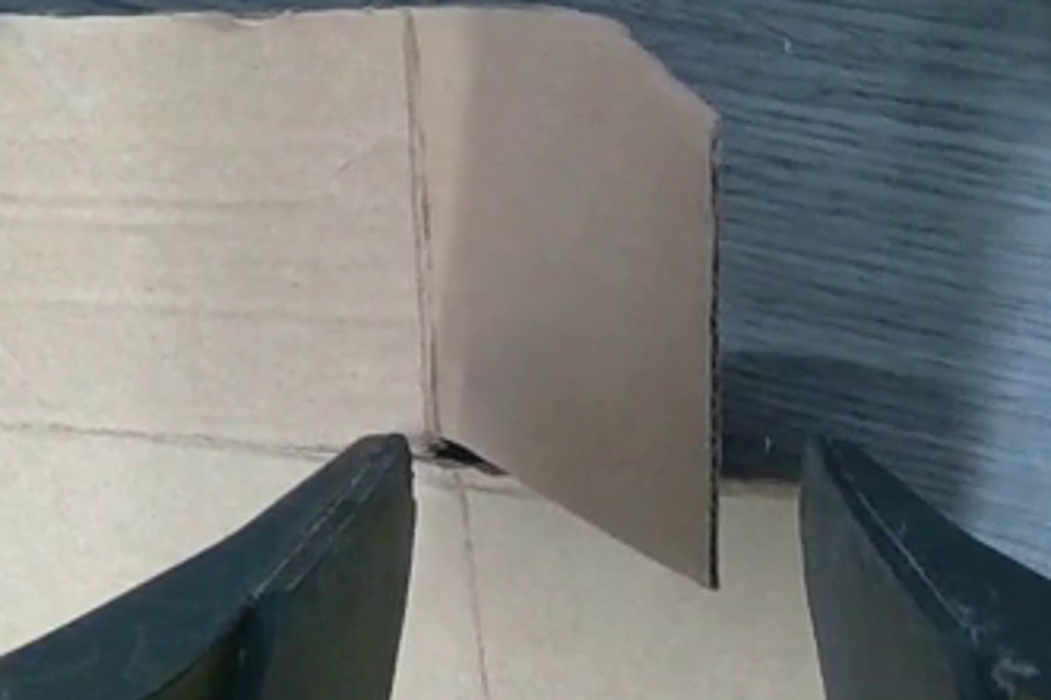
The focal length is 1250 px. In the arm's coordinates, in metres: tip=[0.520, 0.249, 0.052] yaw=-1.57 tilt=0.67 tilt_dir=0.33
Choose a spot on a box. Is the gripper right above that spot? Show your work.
Box: pixel (1, 305)
Spot straight below the gripper: (622, 418)
Gap right in the picture ≈ -0.099 m
Gap up in the picture ≈ 0.008 m
Picture right, in the arm's axes = (cos(yaw), sin(yaw)) = (cos(-1.57), sin(-1.57)) = (0.001, -1.000)
Picture up, in the arm's axes = (-sin(yaw), cos(yaw)) = (1.000, 0.001)
Move = gap right * picture right + gap up * picture up = -0.099 * (0.001, -1.000) + 0.008 * (1.000, 0.001) = (0.008, 0.099) m
New position = tip + move = (0.520, 0.249) + (0.008, 0.099) = (0.528, 0.348) m
Distance to move = sqrt(0.008^2 + 0.099^2) = 0.099 m
Lined up (within 0.02 m)? 0.099 >= 0.02, so no
